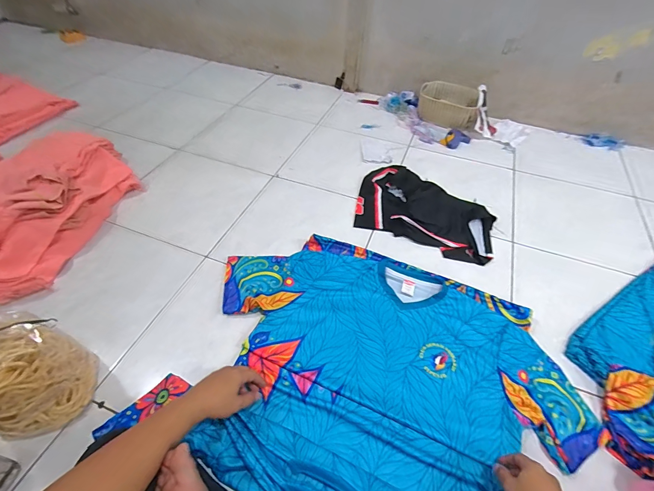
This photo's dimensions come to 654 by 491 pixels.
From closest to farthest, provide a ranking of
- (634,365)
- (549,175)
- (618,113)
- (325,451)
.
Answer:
1. (325,451)
2. (634,365)
3. (549,175)
4. (618,113)

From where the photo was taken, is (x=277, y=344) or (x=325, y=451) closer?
(x=325, y=451)

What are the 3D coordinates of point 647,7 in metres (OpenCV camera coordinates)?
(1.124, -0.835, 1.164)

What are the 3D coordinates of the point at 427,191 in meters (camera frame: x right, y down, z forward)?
(0.329, -0.177, 1.089)

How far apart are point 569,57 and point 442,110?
501mm

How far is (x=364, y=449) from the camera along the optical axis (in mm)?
620

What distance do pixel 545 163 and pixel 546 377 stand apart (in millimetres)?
917

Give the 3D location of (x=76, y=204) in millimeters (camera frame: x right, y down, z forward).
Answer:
(-674, -110, 894)

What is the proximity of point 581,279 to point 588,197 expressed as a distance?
0.437 meters

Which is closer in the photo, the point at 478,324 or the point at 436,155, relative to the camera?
the point at 478,324

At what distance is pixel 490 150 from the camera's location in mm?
1357

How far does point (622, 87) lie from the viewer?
132.6 centimetres

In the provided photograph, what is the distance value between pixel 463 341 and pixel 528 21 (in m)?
1.308

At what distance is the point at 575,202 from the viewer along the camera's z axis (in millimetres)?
1153

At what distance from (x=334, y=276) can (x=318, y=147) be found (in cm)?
67.1

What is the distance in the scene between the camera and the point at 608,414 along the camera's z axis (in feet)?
2.176

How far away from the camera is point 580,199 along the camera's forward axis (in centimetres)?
116.5

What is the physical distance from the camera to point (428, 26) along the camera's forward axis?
145.8cm

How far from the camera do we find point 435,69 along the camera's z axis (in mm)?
1530

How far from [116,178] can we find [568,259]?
139.3cm

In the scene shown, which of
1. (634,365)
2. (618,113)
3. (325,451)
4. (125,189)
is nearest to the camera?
(325,451)

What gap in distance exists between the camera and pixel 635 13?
1.179m

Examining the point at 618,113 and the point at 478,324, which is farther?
the point at 618,113
